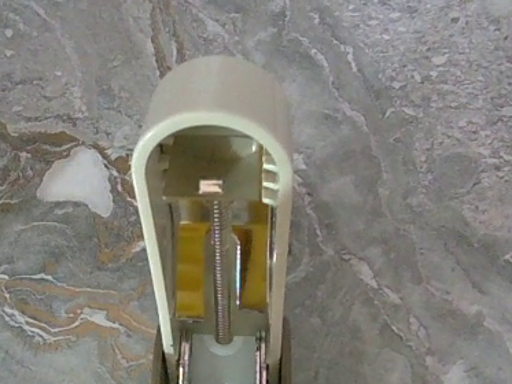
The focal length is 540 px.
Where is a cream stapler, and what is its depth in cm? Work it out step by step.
Position in the image: (214, 147)
Endpoints: (149, 257), (287, 252)
Size in the image = sqrt((287 - 149)^2 + (257 - 252)^2) = 138 px
True size: about 2.2 cm
Depth = focal length * true size / size in the image = 540 * 2.2 / 138 = 8.6 cm
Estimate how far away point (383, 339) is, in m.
0.126
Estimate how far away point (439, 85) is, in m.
0.142
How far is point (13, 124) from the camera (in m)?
0.150
